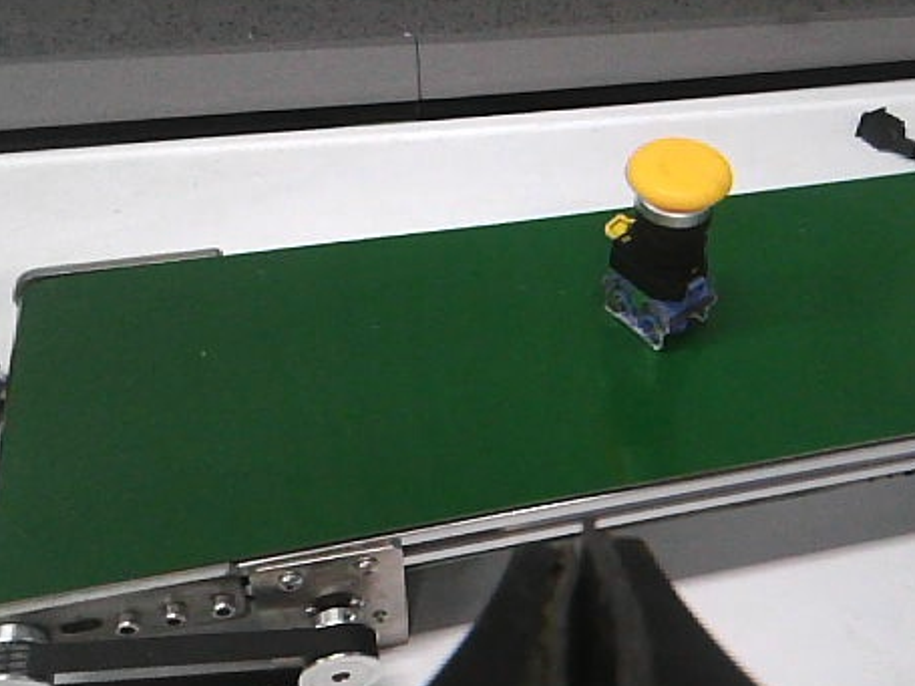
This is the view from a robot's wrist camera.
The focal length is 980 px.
What gripper opening do I need for the yellow button at (674,174) in meters? A rough figure will do. 0.03
I'd like the distance from the camera to the yellow button at (674,174). (Unit: meters) A rough figure will do. 0.33
